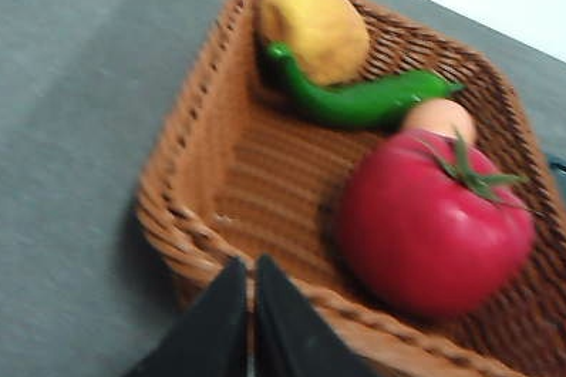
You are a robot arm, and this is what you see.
**Which is farther out, the yellow-brown oblong fruit located at (314,26) or the tomato located at (433,222)?**
the yellow-brown oblong fruit

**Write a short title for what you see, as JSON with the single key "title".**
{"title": "Colourful Produce in a Woven Basket"}

**What gripper opening do I need for the tomato located at (433,222)? I need it in inches.**
2.9 inches

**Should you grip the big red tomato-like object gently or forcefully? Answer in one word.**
Gently

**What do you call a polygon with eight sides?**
An octagon

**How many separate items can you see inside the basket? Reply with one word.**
Four

